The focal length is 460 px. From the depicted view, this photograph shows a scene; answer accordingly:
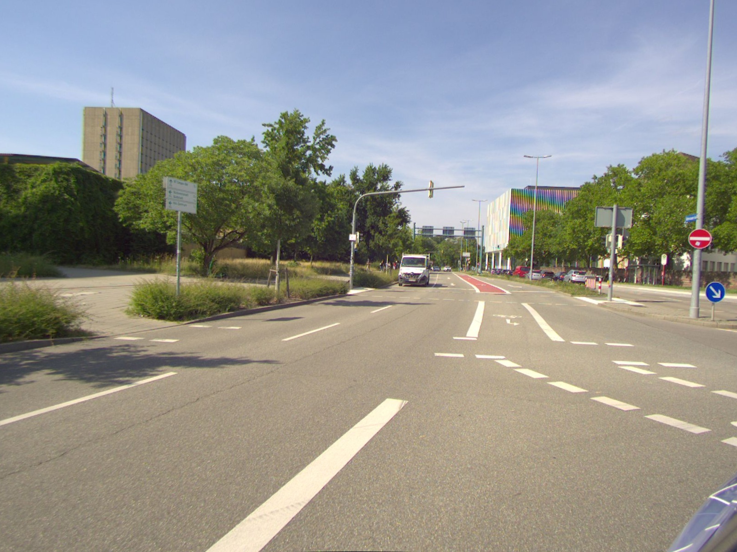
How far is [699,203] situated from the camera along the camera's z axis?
5402 cm

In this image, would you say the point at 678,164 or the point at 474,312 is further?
the point at 678,164

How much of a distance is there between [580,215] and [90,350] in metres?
78.8

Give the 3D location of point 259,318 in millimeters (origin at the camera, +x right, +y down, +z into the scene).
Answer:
(-2900, 1076, 12111)

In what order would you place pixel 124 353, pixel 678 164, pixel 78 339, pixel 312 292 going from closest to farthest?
pixel 124 353 → pixel 78 339 → pixel 312 292 → pixel 678 164

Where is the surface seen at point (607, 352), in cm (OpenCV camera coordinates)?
(428, 131, 832)

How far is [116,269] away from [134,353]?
22026 mm

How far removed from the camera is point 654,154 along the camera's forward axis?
6332 cm

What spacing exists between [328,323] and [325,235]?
28946 millimetres

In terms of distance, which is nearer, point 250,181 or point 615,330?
point 615,330

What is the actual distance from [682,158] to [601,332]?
68385 mm

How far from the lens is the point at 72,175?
26879mm

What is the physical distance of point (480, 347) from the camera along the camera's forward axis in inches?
339

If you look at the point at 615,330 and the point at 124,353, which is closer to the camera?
the point at 124,353

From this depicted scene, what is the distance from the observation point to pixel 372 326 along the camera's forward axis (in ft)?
35.9

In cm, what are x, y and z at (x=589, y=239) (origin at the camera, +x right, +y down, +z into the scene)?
(3822, -602, 7993)

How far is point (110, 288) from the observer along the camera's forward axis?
15.9 metres

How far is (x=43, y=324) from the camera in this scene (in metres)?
7.61

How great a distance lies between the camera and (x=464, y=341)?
9.23m

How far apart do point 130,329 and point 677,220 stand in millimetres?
62322

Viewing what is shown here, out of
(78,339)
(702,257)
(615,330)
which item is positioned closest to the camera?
(78,339)

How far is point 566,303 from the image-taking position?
19.9 m

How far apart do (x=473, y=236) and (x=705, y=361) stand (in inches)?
2578
